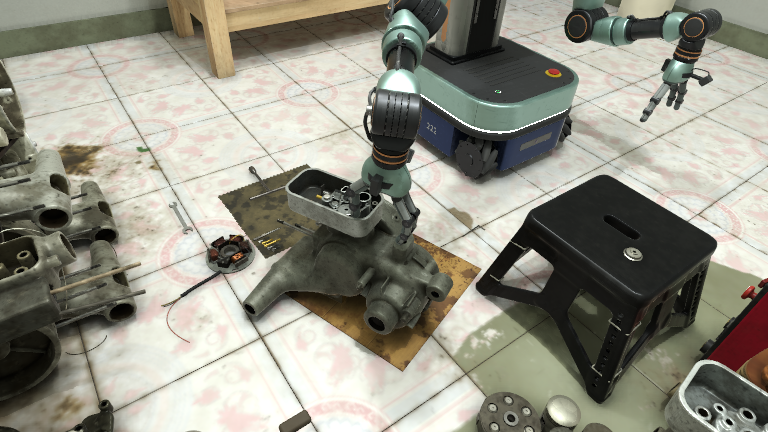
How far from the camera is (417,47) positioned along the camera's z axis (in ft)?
2.73

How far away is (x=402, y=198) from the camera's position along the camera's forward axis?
812mm

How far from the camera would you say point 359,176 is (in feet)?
4.64

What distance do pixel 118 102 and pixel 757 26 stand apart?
2.82 meters

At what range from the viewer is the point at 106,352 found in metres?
0.94

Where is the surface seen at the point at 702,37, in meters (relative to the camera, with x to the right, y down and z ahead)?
(0.771, -0.432, 1.152)

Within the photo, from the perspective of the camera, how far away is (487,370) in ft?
3.13

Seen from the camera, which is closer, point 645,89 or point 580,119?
point 580,119

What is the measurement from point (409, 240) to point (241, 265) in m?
0.44

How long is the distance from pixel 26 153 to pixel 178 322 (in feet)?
2.09

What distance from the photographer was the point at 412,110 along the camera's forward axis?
0.69m

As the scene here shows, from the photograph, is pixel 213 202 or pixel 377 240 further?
pixel 213 202

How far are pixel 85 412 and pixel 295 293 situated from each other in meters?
0.44

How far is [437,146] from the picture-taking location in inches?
58.40

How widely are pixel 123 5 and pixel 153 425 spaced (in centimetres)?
186.8

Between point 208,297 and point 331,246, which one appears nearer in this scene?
point 331,246

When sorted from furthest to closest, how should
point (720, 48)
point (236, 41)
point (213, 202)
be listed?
point (720, 48) → point (236, 41) → point (213, 202)

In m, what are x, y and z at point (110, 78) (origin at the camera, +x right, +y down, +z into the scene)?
(-1.035, -0.520, 1.801)

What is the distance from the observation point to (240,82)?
1.83 metres

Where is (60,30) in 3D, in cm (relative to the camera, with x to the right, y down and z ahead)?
(-131.5, -75.4, 193.5)

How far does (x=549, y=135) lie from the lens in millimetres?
1454

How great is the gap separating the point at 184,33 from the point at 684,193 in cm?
205.7

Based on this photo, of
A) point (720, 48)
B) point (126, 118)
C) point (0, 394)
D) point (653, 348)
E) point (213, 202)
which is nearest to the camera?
point (0, 394)
